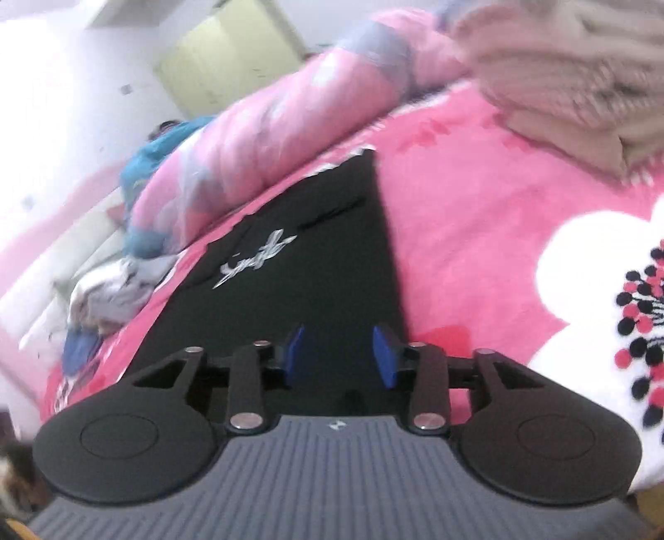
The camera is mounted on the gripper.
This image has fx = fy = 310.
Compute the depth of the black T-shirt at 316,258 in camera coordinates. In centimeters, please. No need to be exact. approximately 34 centimeters
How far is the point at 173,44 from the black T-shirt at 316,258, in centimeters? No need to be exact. approximately 307 centimeters
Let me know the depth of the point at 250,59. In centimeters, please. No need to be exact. approximately 185 centimeters
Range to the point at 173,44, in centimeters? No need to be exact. approximately 207 centimeters
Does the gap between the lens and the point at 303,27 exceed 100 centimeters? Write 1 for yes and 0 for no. 1
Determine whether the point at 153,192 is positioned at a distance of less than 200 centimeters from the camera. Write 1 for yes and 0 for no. 1
